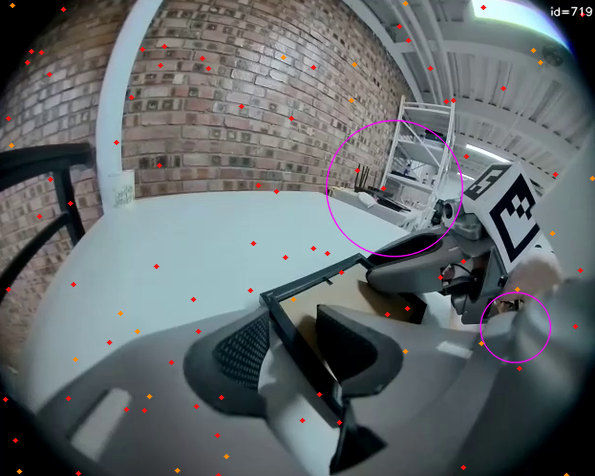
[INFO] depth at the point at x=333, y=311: 9.5 cm.
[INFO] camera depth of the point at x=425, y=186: 127.8 cm.
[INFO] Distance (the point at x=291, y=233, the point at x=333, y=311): 18.1 cm.
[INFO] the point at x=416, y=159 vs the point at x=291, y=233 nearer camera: The point at x=291, y=233.
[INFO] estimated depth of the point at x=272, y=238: 23.4 cm.
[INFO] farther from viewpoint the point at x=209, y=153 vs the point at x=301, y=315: The point at x=209, y=153.
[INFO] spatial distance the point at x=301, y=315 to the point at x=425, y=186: 196.4 cm.
